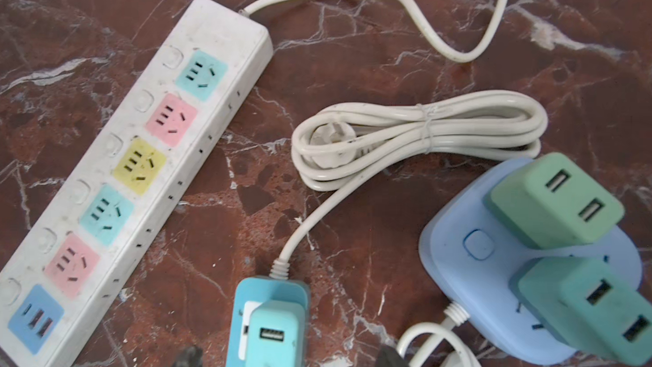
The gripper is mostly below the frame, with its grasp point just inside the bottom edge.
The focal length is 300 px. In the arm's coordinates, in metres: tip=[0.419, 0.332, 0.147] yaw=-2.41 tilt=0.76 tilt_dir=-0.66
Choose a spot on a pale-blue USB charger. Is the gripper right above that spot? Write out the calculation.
Pale-blue USB charger: pixel (272, 353)
Where the gripper would land: (302, 328)
Offset right in the image ≈ -0.015 m
Offset up in the image ≈ -0.011 m
Image right, in the arm's axes = (cos(yaw), sin(yaw)) = (cos(-2.41), sin(-2.41)) = (-0.744, -0.668)
Image up, in the arm's axes = (-sin(yaw), cos(yaw)) = (0.668, -0.744)
Move = offset right × image right + offset up × image up = -0.015 × (-0.744, -0.668) + (-0.011) × (0.668, -0.744) = (0.004, 0.018) m
Goal = tip + move = (0.419, 0.332) + (0.004, 0.018) = (0.423, 0.350) m
Length of the move = √(0.004² + 0.018²) = 0.018 m
Lined up (within 0.02 m)? 0.018 < 0.02, so yes
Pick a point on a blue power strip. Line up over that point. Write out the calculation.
Blue power strip: pixel (270, 291)
Where the gripper would land: (302, 328)
Offset right in the image ≈ -0.025 m
Offset up in the image ≈ 0.016 m
Image right, in the arm's axes = (cos(yaw), sin(yaw)) = (cos(-2.41), sin(-2.41)) = (-0.744, -0.668)
Image up, in the arm's axes = (-sin(yaw), cos(yaw)) = (0.668, -0.744)
Move = offset right × image right + offset up × image up = -0.025 × (-0.744, -0.668) + 0.016 × (0.668, -0.744) = (0.029, 0.005) m
Goal = tip + move = (0.419, 0.332) + (0.029, 0.005) = (0.448, 0.337) m
Length of the move = √(0.029² + 0.005²) = 0.029 m
Lined up before moving (within 0.02 m)? 0.029 ≥ 0.02, so no
